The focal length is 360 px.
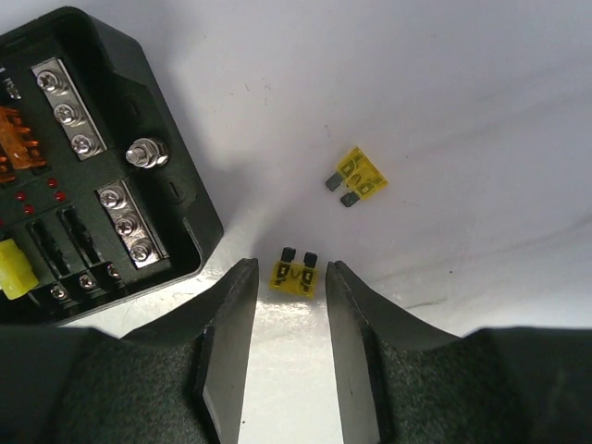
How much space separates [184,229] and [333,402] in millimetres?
110

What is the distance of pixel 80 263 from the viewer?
0.416 feet

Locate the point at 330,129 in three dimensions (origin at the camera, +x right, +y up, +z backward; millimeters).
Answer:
(12, 36, -138)

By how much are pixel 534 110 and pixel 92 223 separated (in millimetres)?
164

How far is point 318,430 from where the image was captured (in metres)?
0.177

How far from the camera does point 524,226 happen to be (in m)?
0.147

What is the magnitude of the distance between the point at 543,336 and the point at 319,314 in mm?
130

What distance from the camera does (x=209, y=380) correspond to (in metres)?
0.064

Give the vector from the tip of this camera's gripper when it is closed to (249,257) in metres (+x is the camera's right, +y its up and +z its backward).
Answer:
(-0.015, 0.004, -0.004)

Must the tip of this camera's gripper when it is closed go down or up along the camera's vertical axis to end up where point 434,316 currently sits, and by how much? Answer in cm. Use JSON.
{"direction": "down", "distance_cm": 2.3}

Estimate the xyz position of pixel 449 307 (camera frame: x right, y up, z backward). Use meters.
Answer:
(0.066, -0.036, -0.158)

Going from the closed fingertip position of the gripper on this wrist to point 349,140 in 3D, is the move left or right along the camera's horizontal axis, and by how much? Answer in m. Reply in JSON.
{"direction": "right", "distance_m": 0.025}

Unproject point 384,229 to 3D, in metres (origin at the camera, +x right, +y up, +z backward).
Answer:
(0.035, -0.002, -0.148)

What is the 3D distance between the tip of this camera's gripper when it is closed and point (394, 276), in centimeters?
4.7

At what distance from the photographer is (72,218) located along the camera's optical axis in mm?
124

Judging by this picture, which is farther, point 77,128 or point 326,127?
point 326,127

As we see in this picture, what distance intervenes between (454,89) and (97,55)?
12.1 centimetres

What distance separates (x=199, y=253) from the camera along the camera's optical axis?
124 mm

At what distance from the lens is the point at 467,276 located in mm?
154

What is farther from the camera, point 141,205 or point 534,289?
point 534,289

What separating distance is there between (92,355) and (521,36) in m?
0.157

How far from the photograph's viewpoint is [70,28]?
102 mm

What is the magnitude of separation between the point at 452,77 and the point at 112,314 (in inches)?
6.72

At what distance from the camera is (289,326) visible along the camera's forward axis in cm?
16.2
